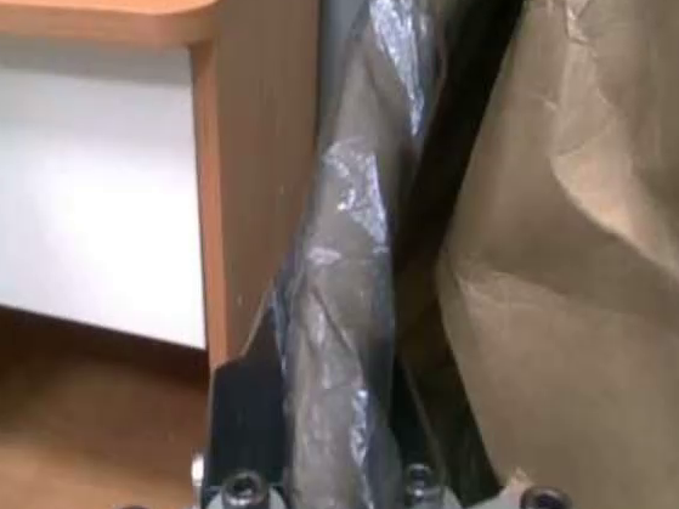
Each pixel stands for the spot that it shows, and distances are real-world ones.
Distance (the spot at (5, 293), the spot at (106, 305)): 7.8 cm
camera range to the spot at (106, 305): 35.8 cm
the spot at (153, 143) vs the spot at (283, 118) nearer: The spot at (153, 143)
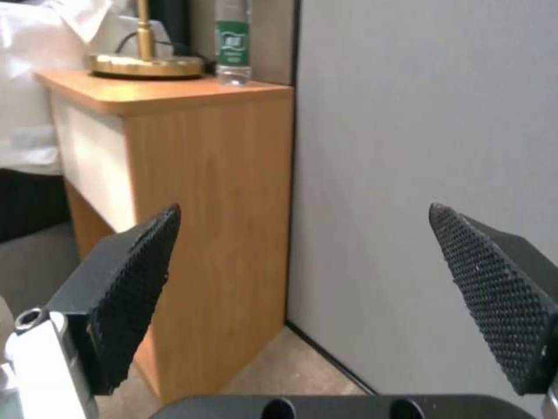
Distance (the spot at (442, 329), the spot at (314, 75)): 37.8 cm
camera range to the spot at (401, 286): 46.4 cm
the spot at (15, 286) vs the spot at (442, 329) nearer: The spot at (442, 329)
